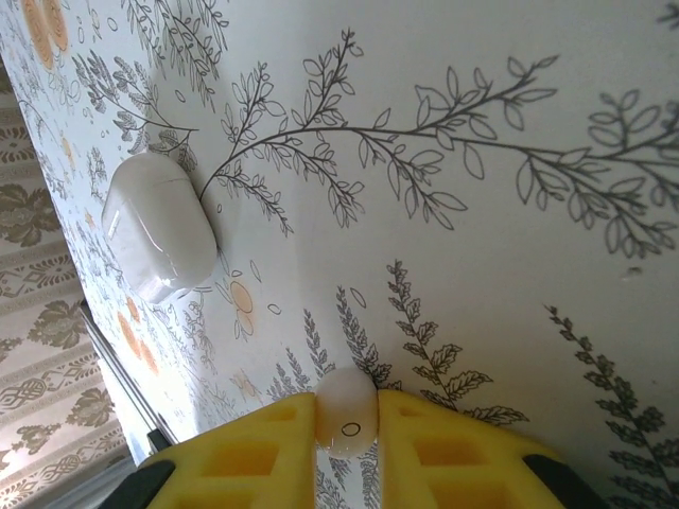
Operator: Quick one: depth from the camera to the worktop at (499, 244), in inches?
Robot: Estimated at 2.4 inches.
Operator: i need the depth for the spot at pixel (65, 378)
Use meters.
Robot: I'd say 0.511 meters.
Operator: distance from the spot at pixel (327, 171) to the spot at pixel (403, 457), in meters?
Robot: roughly 0.053 meters
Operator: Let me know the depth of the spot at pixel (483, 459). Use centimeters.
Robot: Close to 6.5 centimeters.
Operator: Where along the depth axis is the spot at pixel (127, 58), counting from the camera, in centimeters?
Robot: It's 13.8 centimeters away.
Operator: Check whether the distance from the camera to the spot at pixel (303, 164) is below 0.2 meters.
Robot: yes
